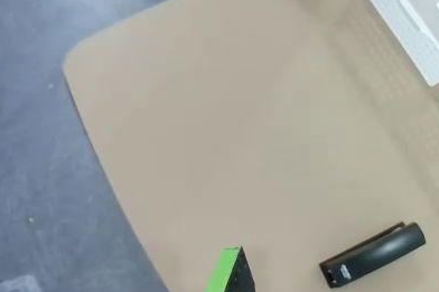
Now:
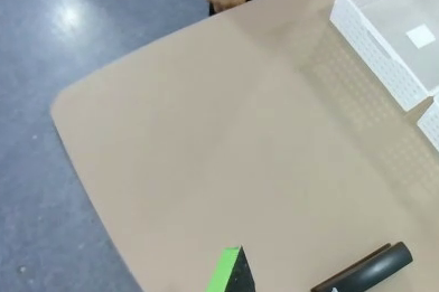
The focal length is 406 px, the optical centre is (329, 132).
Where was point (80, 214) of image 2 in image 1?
[91, 165]
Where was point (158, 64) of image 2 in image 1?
[178, 21]
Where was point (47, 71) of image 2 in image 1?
[66, 20]
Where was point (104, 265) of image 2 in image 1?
[113, 218]
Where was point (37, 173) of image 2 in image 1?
[51, 123]
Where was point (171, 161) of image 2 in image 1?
[186, 123]
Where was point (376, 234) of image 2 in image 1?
[391, 212]
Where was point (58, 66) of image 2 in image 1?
[78, 16]
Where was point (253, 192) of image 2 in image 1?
[268, 160]
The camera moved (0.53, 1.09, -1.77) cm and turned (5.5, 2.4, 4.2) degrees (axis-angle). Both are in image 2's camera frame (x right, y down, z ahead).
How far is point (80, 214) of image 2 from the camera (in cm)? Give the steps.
Match in image 1: (91, 165)
Lens distortion: too large to triangulate
Depth by eye ≈ 117.8 cm
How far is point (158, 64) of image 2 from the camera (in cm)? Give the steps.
Match in image 1: (178, 21)
Lens distortion: too large to triangulate
Depth by eye ≈ 50.9 cm
